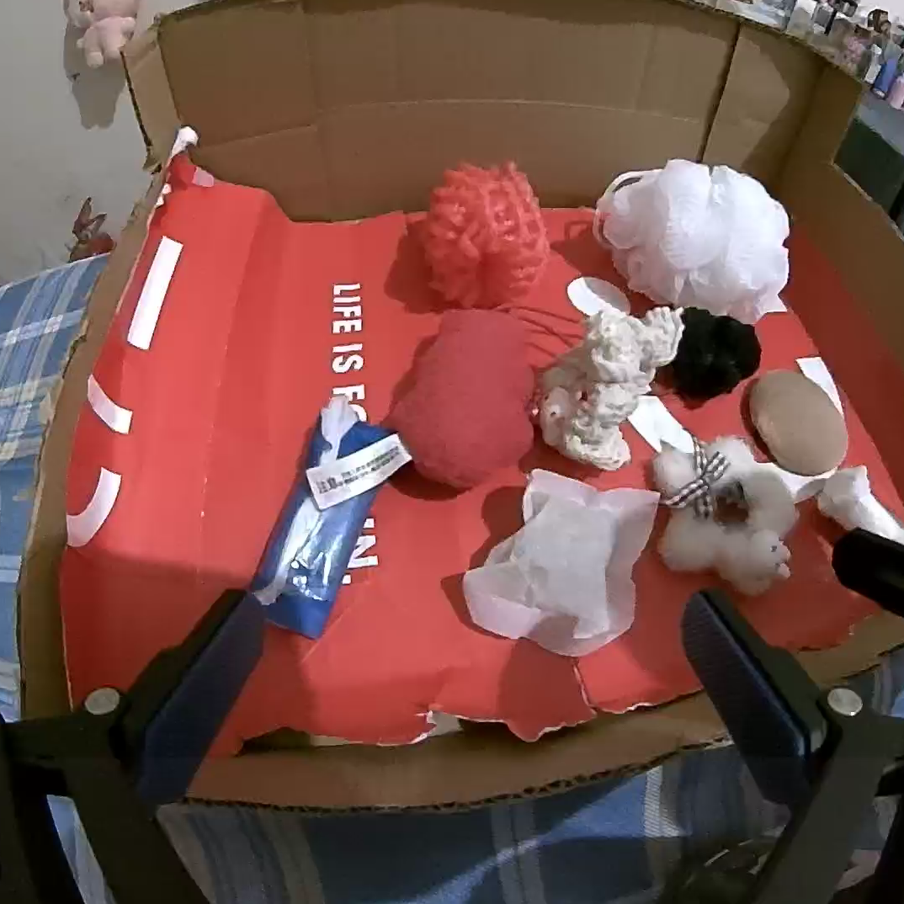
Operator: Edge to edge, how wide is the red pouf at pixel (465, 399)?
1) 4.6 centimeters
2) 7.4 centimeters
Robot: 1
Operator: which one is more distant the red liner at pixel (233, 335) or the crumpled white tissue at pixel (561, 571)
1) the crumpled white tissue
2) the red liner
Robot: 2
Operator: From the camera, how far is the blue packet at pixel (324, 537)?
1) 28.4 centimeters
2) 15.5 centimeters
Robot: 2
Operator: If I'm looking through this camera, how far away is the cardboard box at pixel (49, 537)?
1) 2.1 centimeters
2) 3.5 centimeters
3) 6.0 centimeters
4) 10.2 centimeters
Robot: 4
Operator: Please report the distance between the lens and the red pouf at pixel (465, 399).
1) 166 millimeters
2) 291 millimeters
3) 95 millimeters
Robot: 1
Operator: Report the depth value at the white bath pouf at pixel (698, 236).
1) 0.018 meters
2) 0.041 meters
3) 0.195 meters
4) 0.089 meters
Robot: 3
